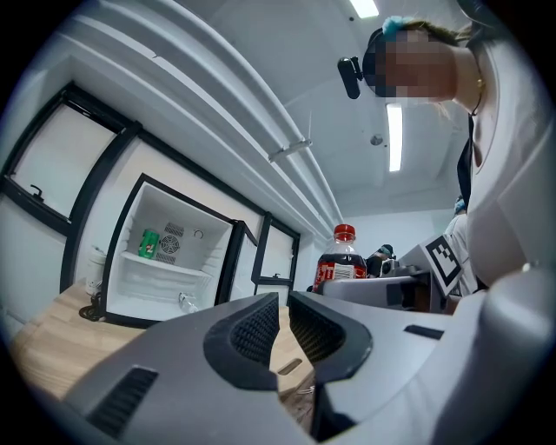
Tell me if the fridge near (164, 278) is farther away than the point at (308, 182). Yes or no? No.
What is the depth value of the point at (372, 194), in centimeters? 286.8 centimeters.
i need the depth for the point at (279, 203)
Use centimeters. 157.3 centimeters.
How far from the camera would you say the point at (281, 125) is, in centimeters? 83.1 centimeters.
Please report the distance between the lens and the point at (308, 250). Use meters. 2.231 meters.
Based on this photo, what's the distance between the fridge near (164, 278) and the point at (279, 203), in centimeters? 132.8 centimeters.
